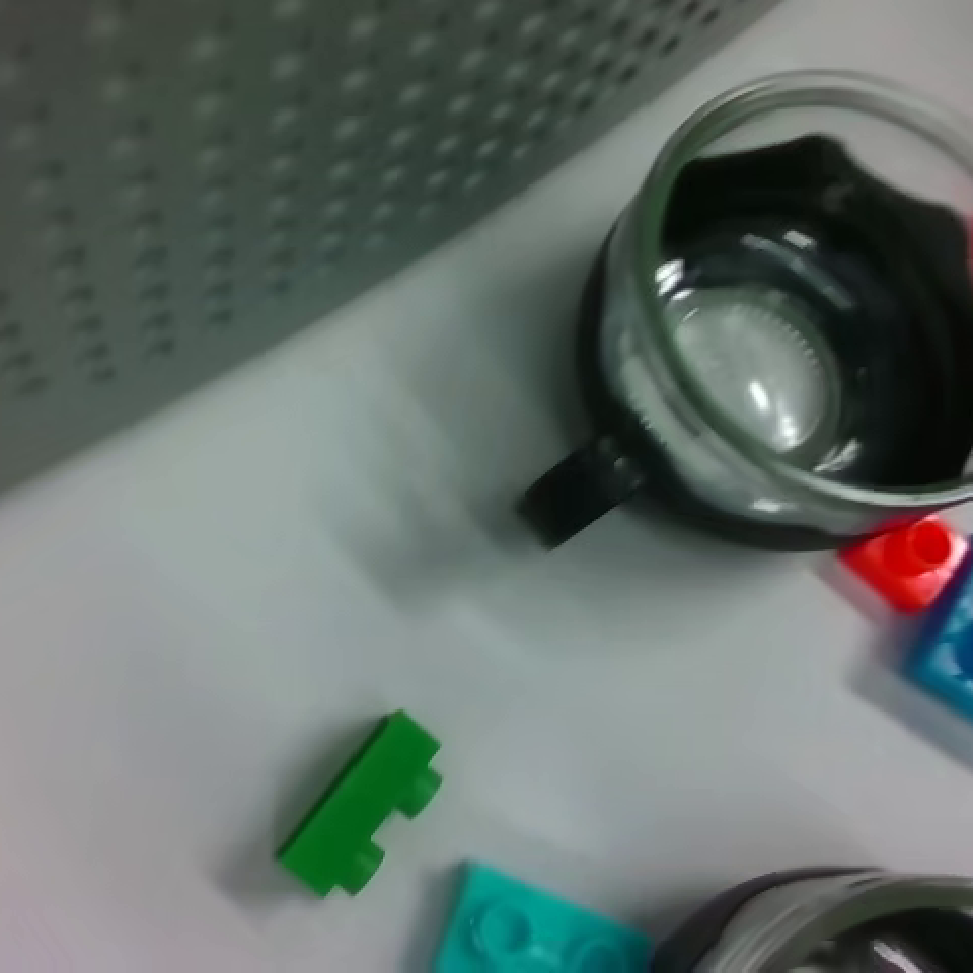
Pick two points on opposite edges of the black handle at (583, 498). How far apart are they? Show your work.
Real span ≈ 1.1 cm
Opposite edges: (560, 465), (596, 516)
Apparent span = √((596 - 560)² + (516 - 465)²) = 62 px
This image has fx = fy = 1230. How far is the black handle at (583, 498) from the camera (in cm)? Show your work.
Distance from the camera = focal length · real span / apparent span = 1230 · 1.1 / 62 = 21.8 cm
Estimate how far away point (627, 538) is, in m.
0.234
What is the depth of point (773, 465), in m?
0.191
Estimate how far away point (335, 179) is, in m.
0.171
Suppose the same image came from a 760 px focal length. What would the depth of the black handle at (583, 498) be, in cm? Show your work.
Distance from the camera = focal length · real span / apparent span = 760 · 1.1 / 62 = 13.5 cm
